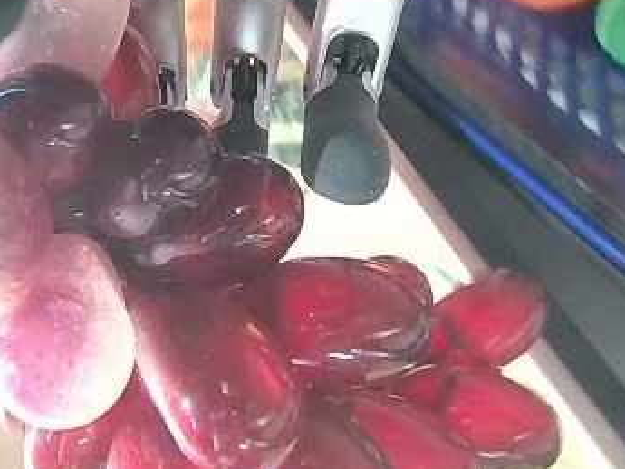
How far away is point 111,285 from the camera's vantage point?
0.08 meters

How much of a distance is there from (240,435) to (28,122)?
0.171ft

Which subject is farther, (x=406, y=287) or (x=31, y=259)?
(x=406, y=287)

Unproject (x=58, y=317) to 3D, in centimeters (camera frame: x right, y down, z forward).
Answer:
(-3.3, 1.1, 7.0)

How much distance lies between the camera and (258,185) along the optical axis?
3.34 inches

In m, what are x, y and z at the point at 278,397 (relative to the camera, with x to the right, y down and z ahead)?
(-0.005, 0.022, 0.077)

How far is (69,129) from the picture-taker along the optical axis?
0.08m

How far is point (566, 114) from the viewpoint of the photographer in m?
0.45

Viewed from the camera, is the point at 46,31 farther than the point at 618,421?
No

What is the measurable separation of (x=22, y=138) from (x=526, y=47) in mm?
477

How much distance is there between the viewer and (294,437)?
0.08 metres

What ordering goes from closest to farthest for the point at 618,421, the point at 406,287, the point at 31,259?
the point at 31,259
the point at 406,287
the point at 618,421

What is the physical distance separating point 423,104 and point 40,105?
16.19 inches

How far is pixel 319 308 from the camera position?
0.295 feet

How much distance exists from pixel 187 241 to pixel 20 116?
0.098 ft

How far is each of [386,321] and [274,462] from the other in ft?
0.09

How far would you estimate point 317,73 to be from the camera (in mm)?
136

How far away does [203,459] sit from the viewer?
2.95 inches

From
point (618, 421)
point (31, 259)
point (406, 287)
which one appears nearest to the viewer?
point (31, 259)

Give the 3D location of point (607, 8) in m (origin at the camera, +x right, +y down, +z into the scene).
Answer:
(0.204, -0.160, 0.455)

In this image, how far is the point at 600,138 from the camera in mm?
431

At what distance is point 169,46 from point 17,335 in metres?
0.09
